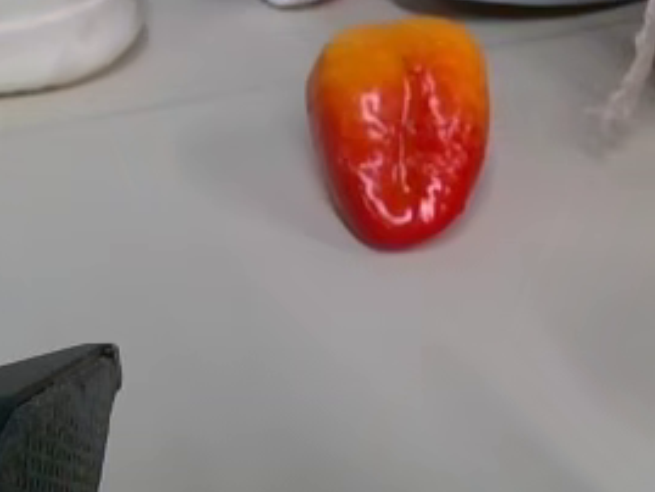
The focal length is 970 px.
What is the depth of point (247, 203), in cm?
28.6
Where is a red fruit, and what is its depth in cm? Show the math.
Position in the image: (400, 88)
Edges: (385, 25), (422, 239)
Span in the image = √((422 - 385)² + (239 - 25)²) = 217 px
Physical span ≈ 6.2 cm
Distance = focal length × physical span / span in the image = 970 × 6.2 / 217 = 27.7 cm
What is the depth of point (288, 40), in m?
0.385
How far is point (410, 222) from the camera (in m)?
0.255
